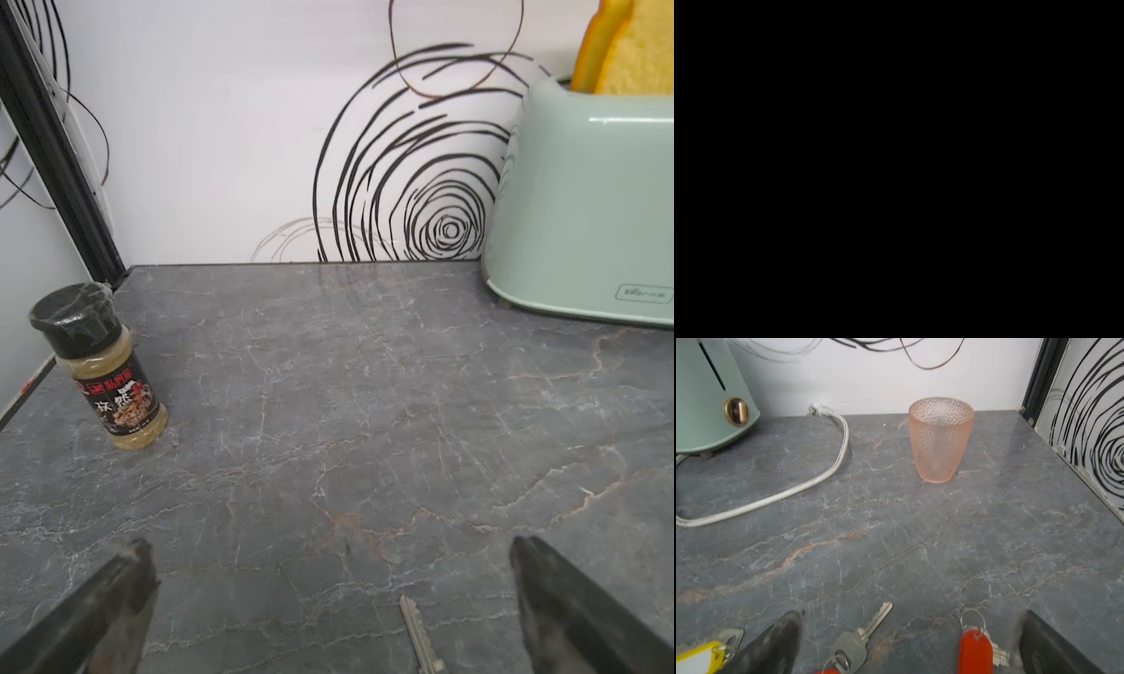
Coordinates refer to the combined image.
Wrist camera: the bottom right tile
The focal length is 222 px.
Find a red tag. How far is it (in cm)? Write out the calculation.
Position in the image: (975, 657)
Edge pixels: (959, 659), (993, 659)
Size in pixels = 993 - 959 = 34 px
Actual size ~ 2.3 cm
Depth = focal length * actual size / size in pixels = 222 * 2.3 / 34 = 15.0 cm
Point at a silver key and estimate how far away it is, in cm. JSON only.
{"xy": [854, 645], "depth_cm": 15.8}
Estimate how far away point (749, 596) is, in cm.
18.4
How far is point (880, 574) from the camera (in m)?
0.199
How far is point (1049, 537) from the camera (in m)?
0.227
